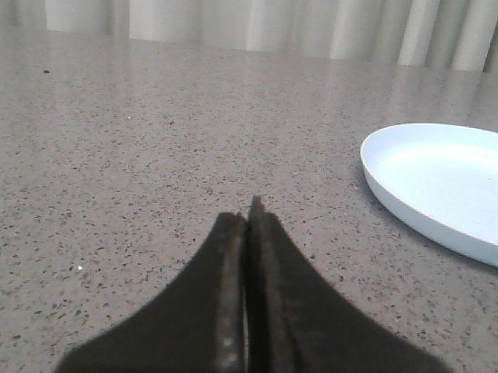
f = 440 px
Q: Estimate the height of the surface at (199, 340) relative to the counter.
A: Approximately 10.1 cm
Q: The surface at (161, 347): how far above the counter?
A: Approximately 10.1 cm
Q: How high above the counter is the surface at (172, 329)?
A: Approximately 10.0 cm
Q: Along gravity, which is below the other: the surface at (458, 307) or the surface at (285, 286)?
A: The surface at (458, 307)
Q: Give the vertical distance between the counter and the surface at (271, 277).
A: Approximately 9.5 cm
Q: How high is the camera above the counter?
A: Approximately 15.3 cm
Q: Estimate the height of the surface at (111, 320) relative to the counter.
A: Approximately 0.0 cm
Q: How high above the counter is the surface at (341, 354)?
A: Approximately 10.3 cm
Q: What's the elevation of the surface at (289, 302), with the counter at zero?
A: Approximately 9.8 cm
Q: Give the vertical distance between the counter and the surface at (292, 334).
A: Approximately 10.0 cm
